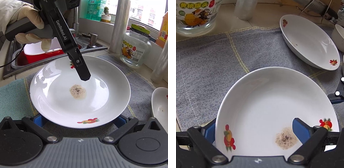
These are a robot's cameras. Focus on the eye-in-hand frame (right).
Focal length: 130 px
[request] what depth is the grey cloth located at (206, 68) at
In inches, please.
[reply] The camera is 7.6 in from the grey cloth located at (206, 68).
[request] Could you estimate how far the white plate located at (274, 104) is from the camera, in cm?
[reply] Looks like 18.0 cm.
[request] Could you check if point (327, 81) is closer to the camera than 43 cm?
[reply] Yes
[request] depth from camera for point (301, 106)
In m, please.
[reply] I'd estimate 0.194 m.
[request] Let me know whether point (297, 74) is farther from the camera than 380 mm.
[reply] No
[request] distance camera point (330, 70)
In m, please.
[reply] Roughly 0.311 m from the viewpoint.
